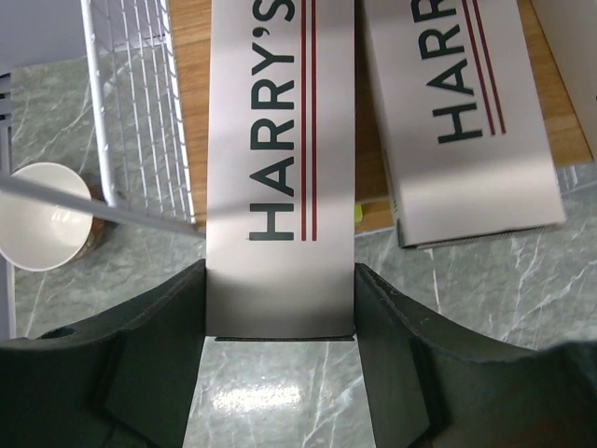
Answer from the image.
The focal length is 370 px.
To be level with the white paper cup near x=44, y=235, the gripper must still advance 17 cm.
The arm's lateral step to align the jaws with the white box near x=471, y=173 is 7 cm right.
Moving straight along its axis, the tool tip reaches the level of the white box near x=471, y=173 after 2 cm.
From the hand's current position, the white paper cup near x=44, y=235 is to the left.
